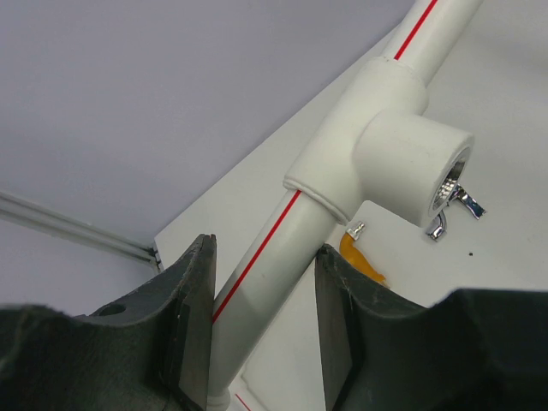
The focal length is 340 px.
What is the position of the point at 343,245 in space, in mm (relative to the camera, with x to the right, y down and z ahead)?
(103, 57, 504)

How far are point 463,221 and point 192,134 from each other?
0.466m

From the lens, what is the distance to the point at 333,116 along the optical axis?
0.408 feet

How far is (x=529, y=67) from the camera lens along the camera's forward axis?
0.492m

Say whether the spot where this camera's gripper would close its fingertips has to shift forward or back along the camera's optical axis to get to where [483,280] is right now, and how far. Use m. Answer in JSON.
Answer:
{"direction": "forward", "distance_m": 0.271}

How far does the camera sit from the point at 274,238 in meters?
0.123

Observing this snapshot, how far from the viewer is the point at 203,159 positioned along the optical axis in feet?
2.196

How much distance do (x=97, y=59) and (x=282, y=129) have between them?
349mm

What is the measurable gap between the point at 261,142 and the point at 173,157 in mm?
183

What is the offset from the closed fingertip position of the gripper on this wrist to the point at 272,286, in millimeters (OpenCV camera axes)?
(3, 11, -26)

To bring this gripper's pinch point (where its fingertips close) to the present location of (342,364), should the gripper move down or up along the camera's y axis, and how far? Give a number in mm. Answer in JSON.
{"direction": "down", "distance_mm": 23}

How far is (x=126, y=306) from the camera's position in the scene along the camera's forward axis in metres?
0.075

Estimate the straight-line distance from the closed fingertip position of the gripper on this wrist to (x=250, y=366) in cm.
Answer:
44.3

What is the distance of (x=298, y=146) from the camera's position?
649 millimetres

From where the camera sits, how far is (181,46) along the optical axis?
501 millimetres

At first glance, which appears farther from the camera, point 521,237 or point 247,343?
point 521,237

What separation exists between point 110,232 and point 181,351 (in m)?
0.682

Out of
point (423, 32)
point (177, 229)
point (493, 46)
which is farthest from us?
point (177, 229)

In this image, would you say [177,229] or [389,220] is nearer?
[389,220]

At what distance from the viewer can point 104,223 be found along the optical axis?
66.5 cm

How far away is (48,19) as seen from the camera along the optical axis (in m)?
0.408

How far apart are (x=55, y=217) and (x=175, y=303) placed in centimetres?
63.8

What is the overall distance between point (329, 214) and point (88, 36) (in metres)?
0.471

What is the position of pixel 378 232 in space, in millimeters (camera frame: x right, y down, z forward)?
(156, 38, 509)

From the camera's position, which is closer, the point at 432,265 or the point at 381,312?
the point at 381,312

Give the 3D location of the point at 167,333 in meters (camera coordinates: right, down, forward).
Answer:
(-0.023, 0.027, 0.073)

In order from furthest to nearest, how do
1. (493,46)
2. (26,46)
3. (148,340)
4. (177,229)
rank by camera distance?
(177,229)
(493,46)
(26,46)
(148,340)
